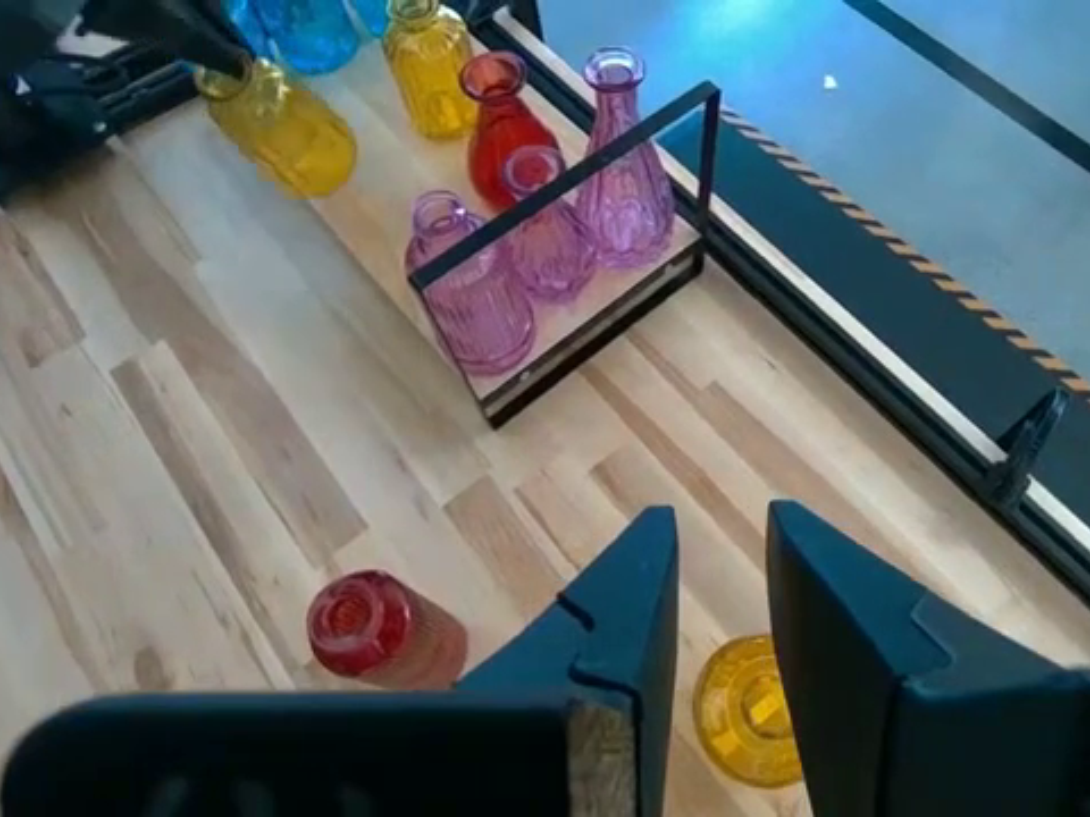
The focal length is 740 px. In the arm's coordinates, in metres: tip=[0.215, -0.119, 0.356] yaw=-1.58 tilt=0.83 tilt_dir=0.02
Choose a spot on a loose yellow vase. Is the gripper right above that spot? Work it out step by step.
Loose yellow vase: pixel (741, 709)
Where the gripper would land: (698, 714)
Offset right in the image: about 0.022 m
Offset up in the image: about 0.001 m
Image right, in the arm's axes = (cos(yaw), sin(yaw)) = (cos(-1.58), sin(-1.58)) = (-0.009, -1.000)
Image up, in the arm's axes = (-sin(yaw), cos(yaw)) = (1.000, -0.009)
Move = offset right * image right + offset up * image up = 0.022 * (-0.009, -1.000) + 0.001 * (1.000, -0.009) = (0.001, -0.022) m
Goal = tip + move = (0.215, -0.119) + (0.001, -0.022) = (0.216, -0.141) m
Length of the move = sqrt(0.001^2 + (-0.022)^2) = 0.022 m
Lined up (within 0.02 m)? 0.022 >= 0.02, so no
